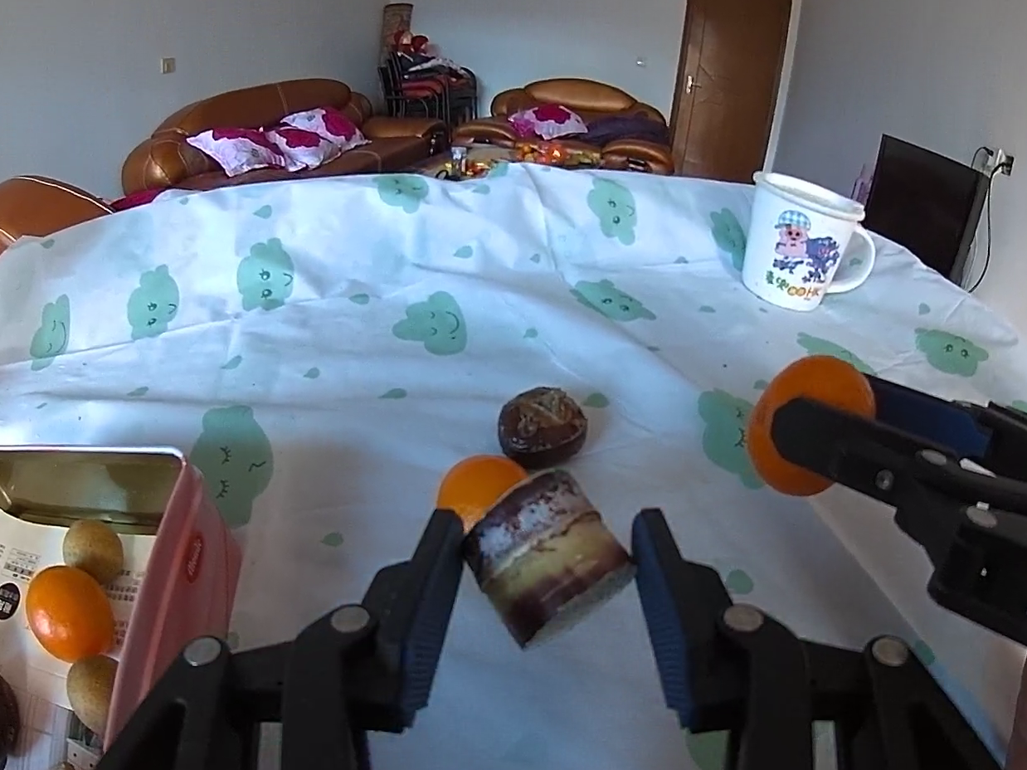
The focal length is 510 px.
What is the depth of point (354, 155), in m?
2.483
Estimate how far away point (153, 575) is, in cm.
9.8
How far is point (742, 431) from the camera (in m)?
0.227
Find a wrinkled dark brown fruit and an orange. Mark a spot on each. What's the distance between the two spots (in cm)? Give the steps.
Wrinkled dark brown fruit: pixel (540, 428), depth ≈ 20.6 cm
Orange: pixel (830, 379), depth ≈ 13.6 cm
Gap across the image ≈ 9.0 cm
Depth gap = 20.6 - 13.6 = 7.0 cm
Straight-line distance = √(gap across the image² + depth gap²) = √(9.0² + 7.0²) = 11.4 cm
